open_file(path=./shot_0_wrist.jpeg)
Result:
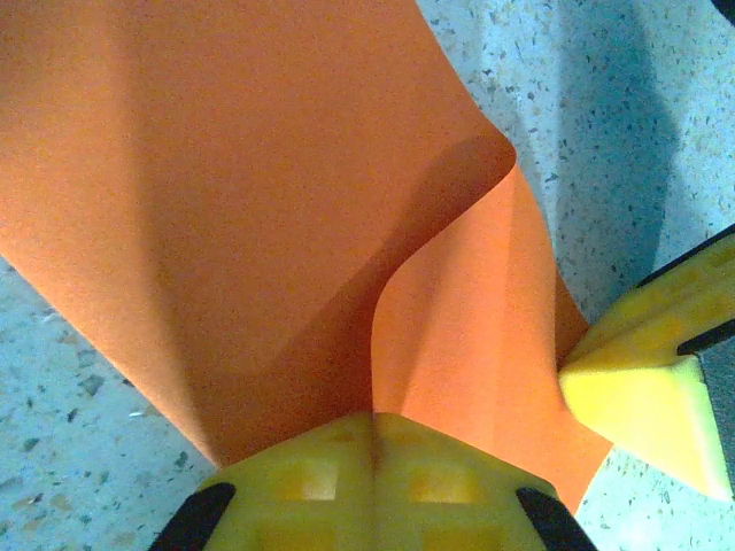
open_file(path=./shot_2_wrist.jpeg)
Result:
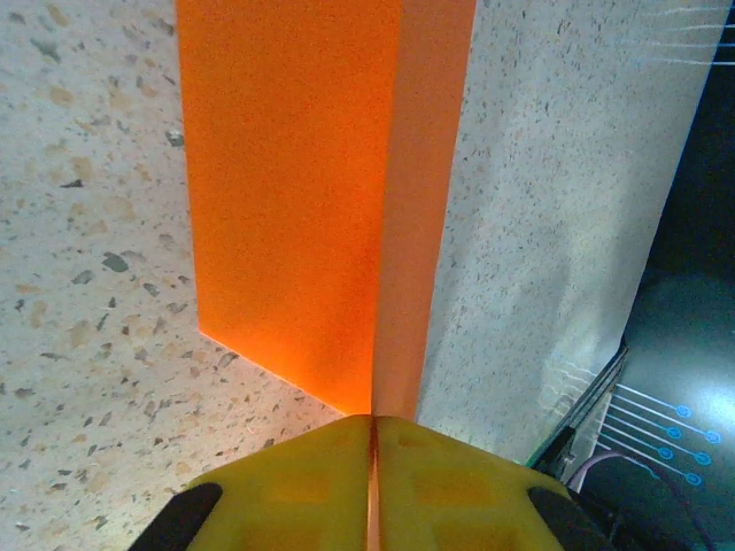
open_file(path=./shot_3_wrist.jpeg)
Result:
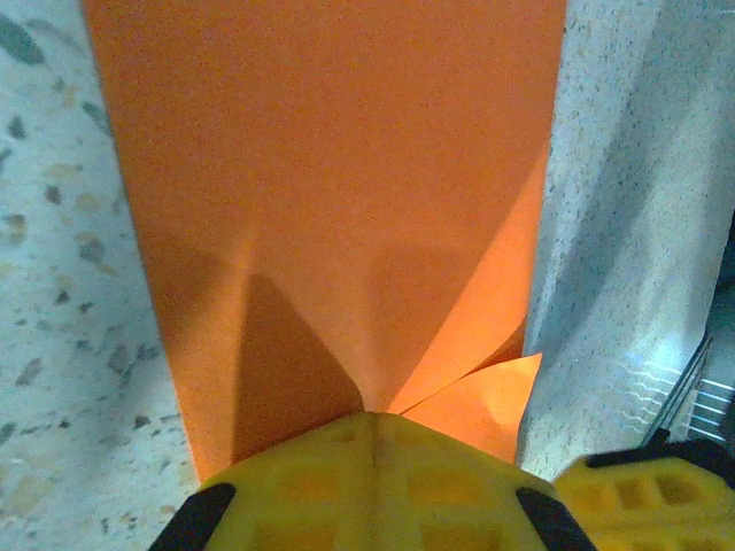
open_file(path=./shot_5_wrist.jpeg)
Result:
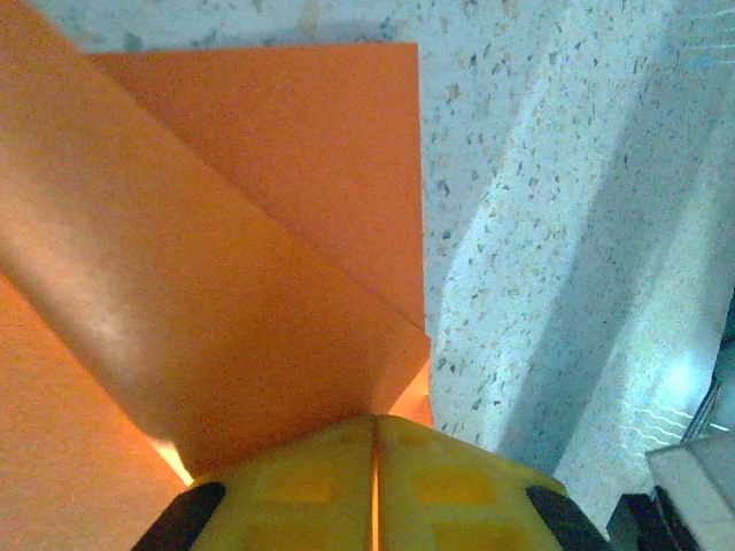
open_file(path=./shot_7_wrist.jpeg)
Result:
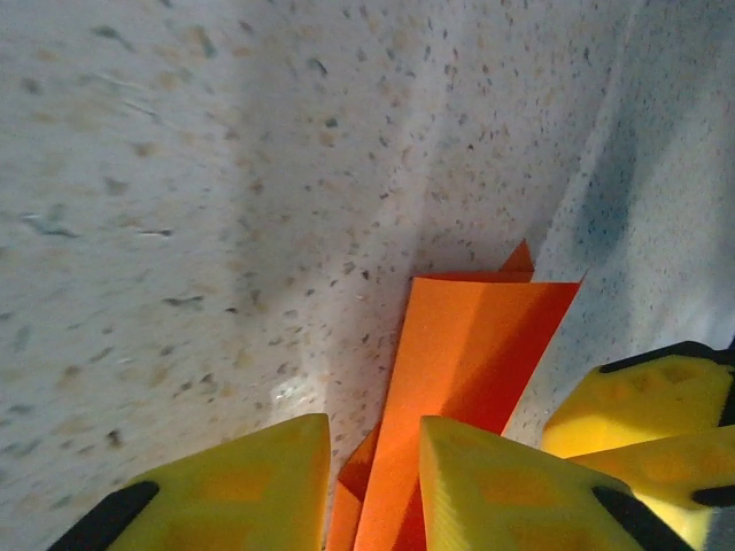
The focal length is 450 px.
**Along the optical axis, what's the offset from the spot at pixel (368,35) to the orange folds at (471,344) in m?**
0.044 meters

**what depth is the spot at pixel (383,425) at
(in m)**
0.123 meters

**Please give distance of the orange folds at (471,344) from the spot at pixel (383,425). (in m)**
0.037 meters

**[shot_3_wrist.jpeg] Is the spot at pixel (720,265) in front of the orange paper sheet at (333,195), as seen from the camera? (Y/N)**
N

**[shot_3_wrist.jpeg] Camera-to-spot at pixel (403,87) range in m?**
0.079 meters

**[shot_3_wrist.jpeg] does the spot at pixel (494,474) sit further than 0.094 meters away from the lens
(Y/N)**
N

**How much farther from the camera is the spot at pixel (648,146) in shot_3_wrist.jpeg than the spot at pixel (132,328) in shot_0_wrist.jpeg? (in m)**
0.124 meters

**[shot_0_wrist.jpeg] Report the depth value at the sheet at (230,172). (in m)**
0.081 meters

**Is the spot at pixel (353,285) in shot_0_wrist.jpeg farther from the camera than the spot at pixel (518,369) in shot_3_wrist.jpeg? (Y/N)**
N

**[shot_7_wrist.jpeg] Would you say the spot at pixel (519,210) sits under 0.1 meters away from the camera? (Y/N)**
N

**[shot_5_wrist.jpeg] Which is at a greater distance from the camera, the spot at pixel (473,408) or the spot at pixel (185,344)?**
the spot at pixel (473,408)

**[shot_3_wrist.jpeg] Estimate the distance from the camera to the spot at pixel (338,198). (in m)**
0.074 meters

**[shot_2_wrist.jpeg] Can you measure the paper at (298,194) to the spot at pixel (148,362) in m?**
0.051 meters

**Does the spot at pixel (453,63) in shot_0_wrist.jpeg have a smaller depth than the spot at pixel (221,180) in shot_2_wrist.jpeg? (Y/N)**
N

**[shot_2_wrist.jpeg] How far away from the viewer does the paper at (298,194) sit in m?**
0.080 meters

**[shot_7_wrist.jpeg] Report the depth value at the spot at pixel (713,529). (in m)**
0.109 meters

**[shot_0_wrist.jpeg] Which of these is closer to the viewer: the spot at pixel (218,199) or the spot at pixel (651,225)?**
the spot at pixel (218,199)

